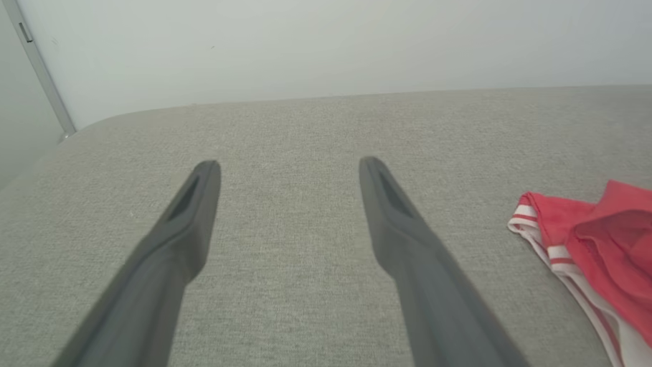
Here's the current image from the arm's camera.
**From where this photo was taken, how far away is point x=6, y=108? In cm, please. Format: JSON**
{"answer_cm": 56}

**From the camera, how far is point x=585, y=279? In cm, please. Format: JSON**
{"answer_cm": 21}

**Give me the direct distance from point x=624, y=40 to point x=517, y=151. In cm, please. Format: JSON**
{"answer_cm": 49}

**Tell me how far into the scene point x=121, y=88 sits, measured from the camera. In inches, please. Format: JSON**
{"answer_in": 26}

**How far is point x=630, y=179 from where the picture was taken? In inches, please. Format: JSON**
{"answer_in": 12}

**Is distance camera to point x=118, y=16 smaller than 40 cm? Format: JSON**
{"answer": false}

